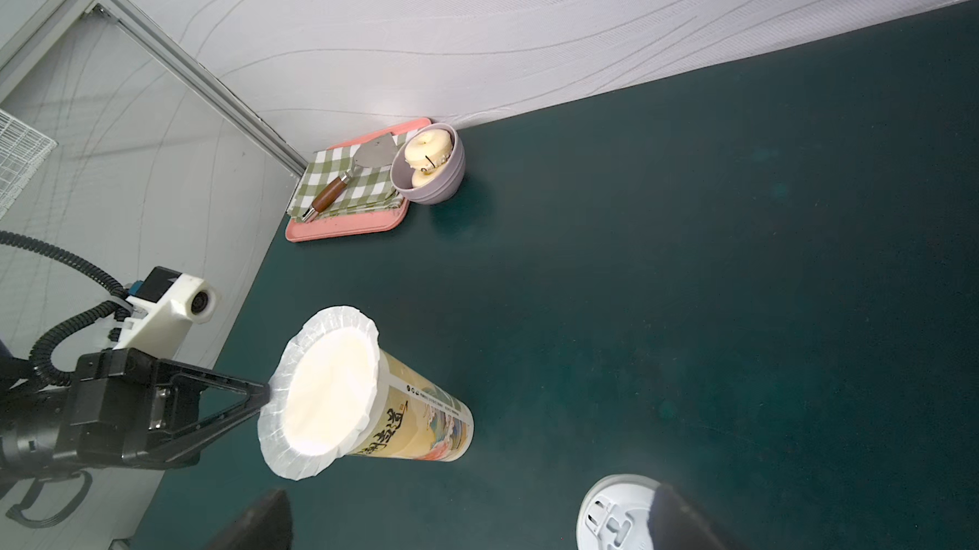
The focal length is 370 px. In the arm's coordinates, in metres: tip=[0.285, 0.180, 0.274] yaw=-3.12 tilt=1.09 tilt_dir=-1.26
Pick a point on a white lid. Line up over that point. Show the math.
White lid: pixel (294, 462)
Where the gripper would land: (612, 540)
Gap right in the picture ≈ -0.168 m
Gap up in the picture ≈ 0.037 m
Picture right, in the arm's axes = (cos(yaw), sin(yaw)) = (cos(-3.12), sin(-3.12)) = (-1.000, -0.022)
Picture up, in the arm's axes = (-sin(yaw), cos(yaw)) = (0.022, -1.000)
Move = gap right × picture right + gap up × picture up = -0.168 × (-1.000, -0.022) + 0.037 × (0.022, -1.000) = (0.169, -0.033) m
New position = tip + move = (0.285, 0.180) + (0.169, -0.033) = (0.454, 0.147) m
Distance to move = √(0.169² + (-0.033)²) = 0.172 m
Lined up before the move (within 0.02 m)? 0.172 ≥ 0.02, so no
